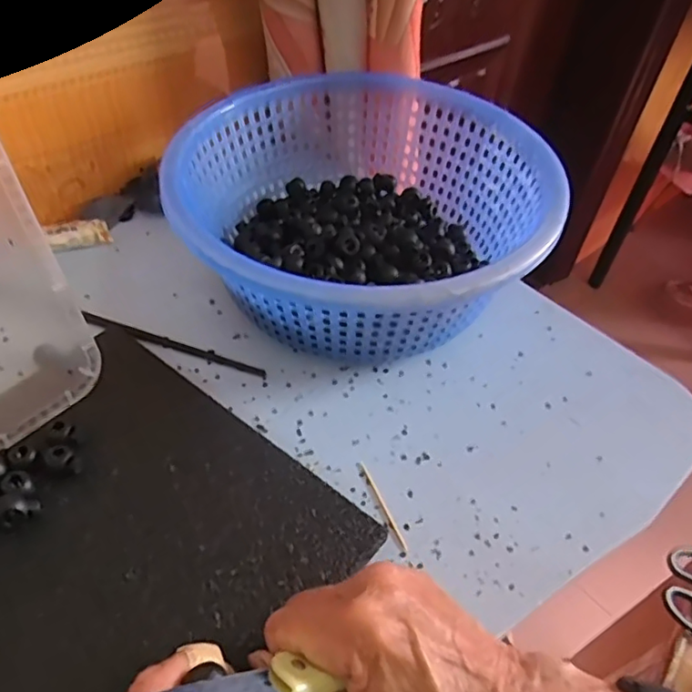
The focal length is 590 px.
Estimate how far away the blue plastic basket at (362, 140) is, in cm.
44.8
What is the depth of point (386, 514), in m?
0.351
